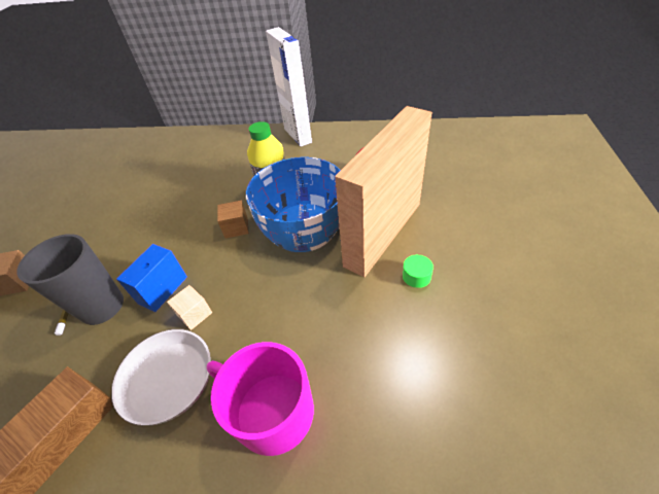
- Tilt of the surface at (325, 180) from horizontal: 82°
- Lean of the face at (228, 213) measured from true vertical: 89°
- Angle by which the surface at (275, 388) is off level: 0°
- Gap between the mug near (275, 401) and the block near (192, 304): 8.5cm
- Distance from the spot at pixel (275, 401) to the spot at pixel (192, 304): 15.6cm
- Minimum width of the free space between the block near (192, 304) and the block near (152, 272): 3.1cm
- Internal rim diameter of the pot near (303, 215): 13.4cm
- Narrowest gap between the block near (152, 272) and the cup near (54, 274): 1.6cm
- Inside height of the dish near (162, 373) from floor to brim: 1.7cm
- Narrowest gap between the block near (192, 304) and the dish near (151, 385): 1.1cm
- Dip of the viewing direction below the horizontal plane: 48°
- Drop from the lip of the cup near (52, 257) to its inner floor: 9.6cm
